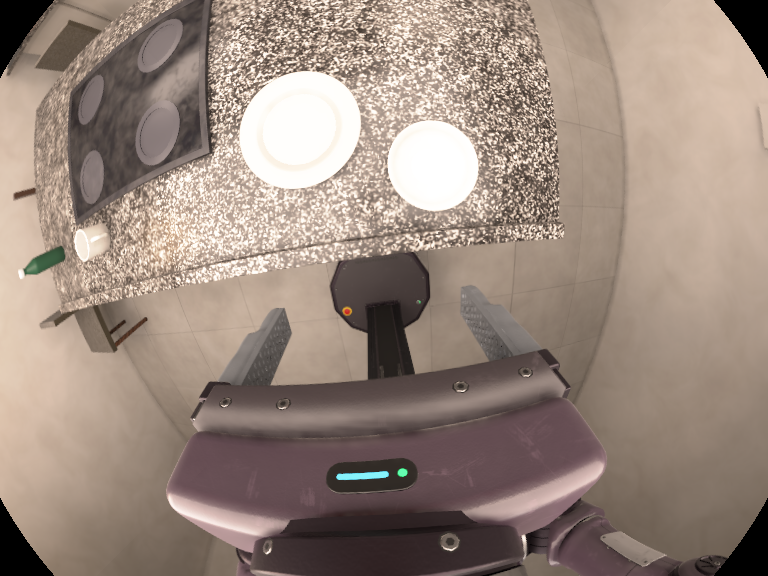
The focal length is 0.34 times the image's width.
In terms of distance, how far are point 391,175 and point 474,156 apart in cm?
17.1

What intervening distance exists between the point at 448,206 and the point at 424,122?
0.172 metres

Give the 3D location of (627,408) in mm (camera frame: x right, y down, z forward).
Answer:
(2182, 1080, 1463)

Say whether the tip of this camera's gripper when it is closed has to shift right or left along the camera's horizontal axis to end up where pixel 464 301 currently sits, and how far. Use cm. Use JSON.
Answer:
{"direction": "right", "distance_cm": 5.5}

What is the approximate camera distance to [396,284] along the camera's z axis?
1.319m

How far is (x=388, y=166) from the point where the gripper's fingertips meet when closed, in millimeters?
378

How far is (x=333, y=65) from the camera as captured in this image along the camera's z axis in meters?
0.405

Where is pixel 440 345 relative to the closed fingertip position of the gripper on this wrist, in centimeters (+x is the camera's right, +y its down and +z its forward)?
(40.5, 39.0, 163.7)

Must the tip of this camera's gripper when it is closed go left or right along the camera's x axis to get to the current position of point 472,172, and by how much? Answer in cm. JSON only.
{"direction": "right", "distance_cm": 18.4}

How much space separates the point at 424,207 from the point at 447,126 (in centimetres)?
17.1

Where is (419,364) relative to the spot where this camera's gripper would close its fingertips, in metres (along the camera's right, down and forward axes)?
(0.265, 0.542, 1.692)

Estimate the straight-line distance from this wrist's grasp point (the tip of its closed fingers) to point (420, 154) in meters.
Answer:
0.442

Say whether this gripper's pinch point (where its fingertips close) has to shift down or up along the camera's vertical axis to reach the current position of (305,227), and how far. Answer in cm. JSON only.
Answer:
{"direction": "up", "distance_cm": 14.5}

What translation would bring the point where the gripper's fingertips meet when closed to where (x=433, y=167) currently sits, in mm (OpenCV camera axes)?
(109, -264, 338)

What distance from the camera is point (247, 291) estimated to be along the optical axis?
1.559m

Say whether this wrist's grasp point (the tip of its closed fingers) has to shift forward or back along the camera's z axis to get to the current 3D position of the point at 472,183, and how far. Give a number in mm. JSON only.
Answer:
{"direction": "forward", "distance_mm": 313}

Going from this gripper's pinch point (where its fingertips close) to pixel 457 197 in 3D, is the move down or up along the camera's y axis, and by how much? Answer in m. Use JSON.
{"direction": "up", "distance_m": 0.197}

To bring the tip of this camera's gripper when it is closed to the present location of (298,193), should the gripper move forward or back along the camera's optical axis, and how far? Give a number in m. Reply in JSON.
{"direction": "forward", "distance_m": 0.349}

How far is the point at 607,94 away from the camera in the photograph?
3.588 ft

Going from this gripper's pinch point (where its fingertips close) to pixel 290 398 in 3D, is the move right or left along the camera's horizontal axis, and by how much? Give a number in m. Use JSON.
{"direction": "left", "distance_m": 0.021}
